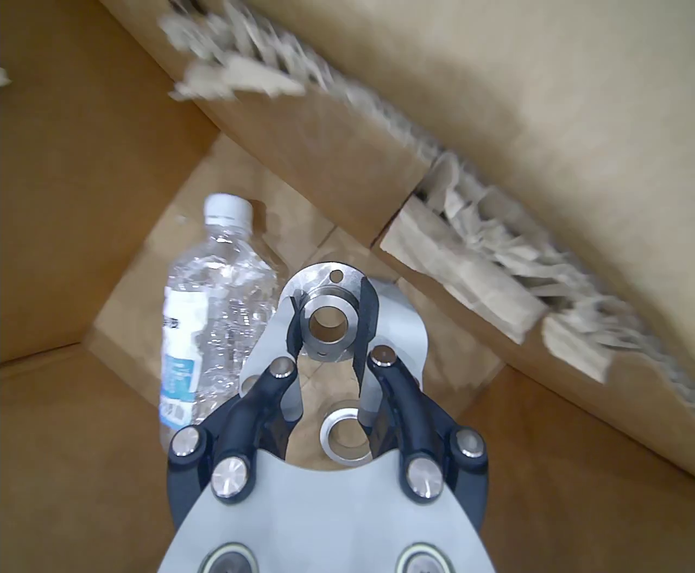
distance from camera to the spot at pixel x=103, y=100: 12.0 centimeters
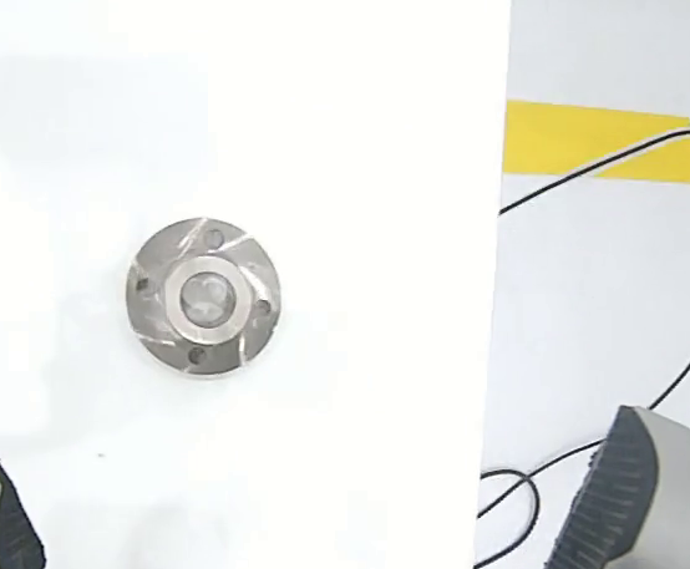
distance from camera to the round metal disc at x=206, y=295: 22.0 centimeters
